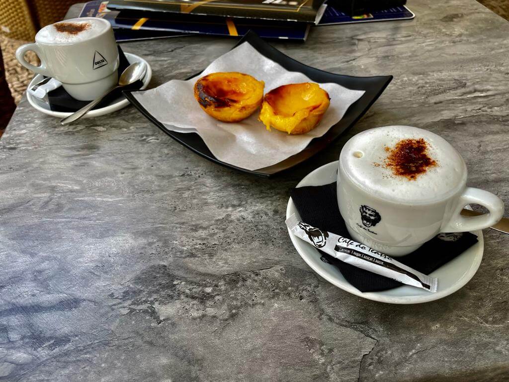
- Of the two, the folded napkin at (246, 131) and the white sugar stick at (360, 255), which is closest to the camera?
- The white sugar stick is nearer.
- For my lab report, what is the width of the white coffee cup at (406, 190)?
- That'd be about 92mm.
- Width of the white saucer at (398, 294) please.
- Roughly 138mm.
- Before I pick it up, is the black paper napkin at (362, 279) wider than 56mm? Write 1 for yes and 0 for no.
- 1
